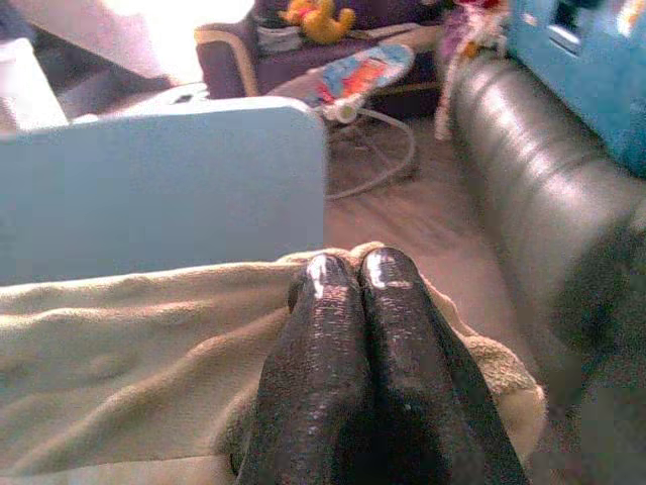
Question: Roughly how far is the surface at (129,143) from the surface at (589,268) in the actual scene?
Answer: 18.6 inches.

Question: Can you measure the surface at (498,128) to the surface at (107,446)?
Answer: 31.1 inches.

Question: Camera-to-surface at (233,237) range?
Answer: 14.3 inches.

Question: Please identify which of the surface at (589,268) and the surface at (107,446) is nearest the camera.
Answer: The surface at (107,446).

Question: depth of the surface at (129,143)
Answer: 13.1 inches.

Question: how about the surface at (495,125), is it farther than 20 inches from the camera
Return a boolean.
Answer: True

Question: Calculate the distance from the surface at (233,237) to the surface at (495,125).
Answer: 23.6 inches.

